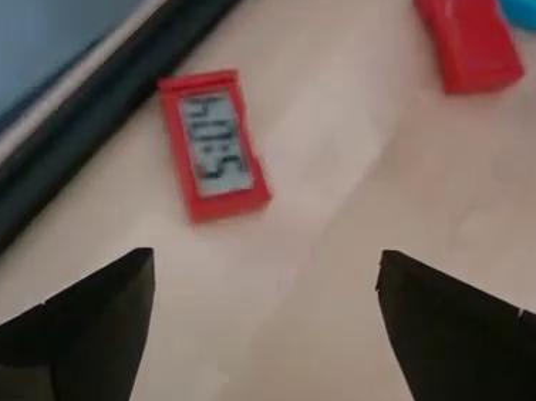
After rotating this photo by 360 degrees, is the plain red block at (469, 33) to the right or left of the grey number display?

right

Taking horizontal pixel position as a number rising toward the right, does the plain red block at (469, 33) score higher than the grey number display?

yes

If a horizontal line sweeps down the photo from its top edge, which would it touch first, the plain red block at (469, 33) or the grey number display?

the plain red block

